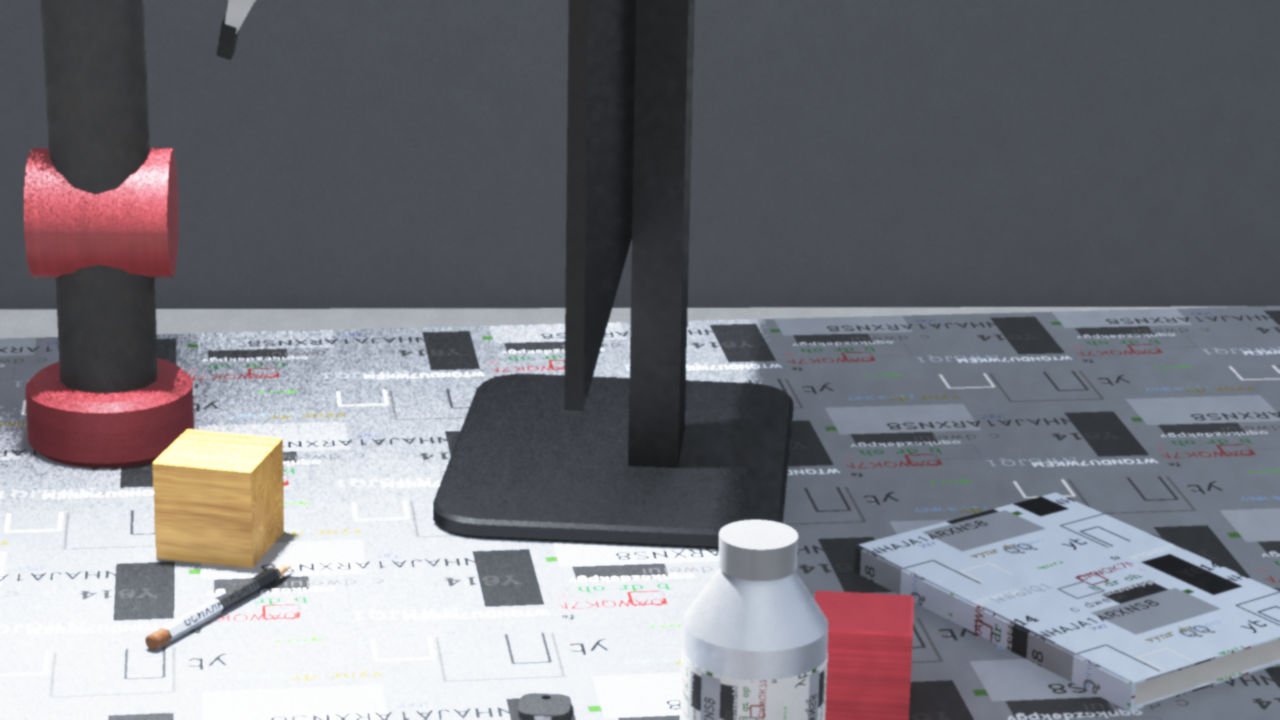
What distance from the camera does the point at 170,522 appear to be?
4.835 feet

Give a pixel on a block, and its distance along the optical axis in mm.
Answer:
(868, 655), 1313 mm

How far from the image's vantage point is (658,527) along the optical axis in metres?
1.503

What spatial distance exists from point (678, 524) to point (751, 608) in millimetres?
314

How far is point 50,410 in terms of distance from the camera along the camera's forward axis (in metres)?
1.587

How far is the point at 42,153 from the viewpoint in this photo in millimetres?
1576

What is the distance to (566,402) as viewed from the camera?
132.0 centimetres

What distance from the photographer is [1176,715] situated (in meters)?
1.337

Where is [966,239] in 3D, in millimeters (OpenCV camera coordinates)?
(430, -159, 4161)

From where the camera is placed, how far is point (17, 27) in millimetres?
3990

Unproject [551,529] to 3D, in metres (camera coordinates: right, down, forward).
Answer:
(-0.042, 0.081, 1.506)

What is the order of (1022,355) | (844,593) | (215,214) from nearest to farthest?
(844,593)
(1022,355)
(215,214)

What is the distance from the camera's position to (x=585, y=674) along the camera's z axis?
1366 millimetres

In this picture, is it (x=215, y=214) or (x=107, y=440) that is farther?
(x=215, y=214)

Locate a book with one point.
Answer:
(1085, 598)

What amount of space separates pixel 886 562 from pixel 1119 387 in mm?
327

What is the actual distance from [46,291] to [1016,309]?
1.273 meters

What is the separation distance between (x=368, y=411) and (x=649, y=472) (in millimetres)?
186

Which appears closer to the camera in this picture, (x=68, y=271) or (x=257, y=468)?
(x=257, y=468)
